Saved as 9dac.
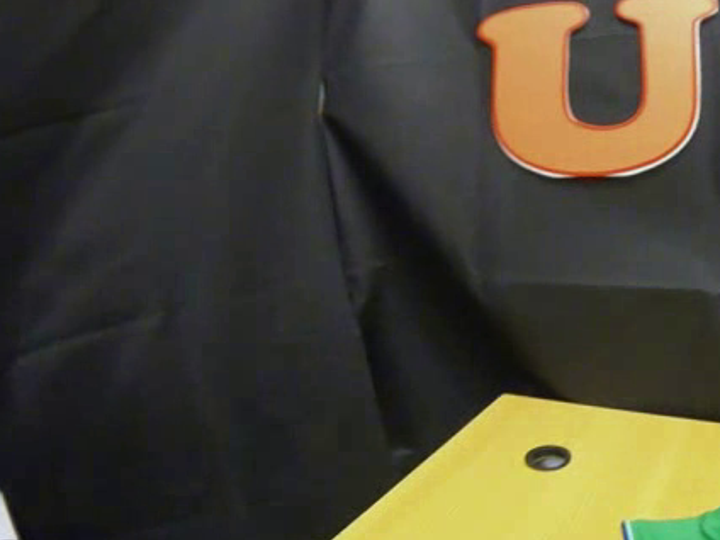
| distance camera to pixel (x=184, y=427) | 27.0 inches |
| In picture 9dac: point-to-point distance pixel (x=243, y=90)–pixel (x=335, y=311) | 15.0 inches |
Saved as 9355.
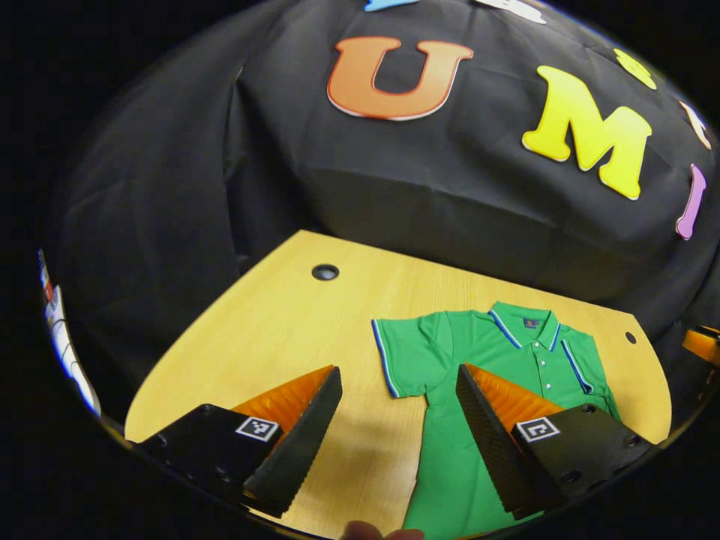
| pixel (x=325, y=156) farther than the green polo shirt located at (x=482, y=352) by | 5.8 inches |
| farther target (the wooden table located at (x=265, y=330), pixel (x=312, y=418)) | the wooden table located at (x=265, y=330) |
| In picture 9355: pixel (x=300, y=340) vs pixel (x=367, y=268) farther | pixel (x=367, y=268) |
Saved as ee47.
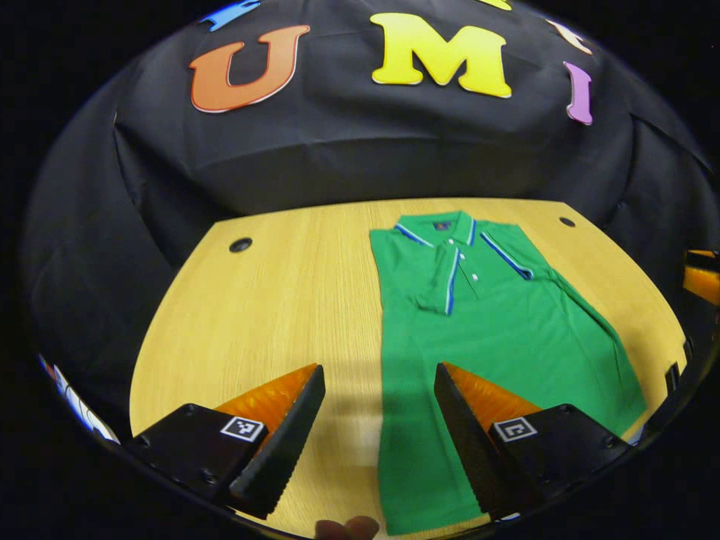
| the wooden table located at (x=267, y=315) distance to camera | 11.9 inches |
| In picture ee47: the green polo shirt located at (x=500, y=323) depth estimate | 10.0 inches |
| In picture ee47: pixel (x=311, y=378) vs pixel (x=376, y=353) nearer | pixel (x=311, y=378) |
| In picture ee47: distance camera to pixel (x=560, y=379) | 6.8 inches |
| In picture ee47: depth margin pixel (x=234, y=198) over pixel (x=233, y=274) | 5.7 inches |
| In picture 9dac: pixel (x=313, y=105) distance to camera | 30.3 inches |
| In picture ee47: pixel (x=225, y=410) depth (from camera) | 3.2 inches |
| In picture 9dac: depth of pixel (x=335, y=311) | 30.2 inches |
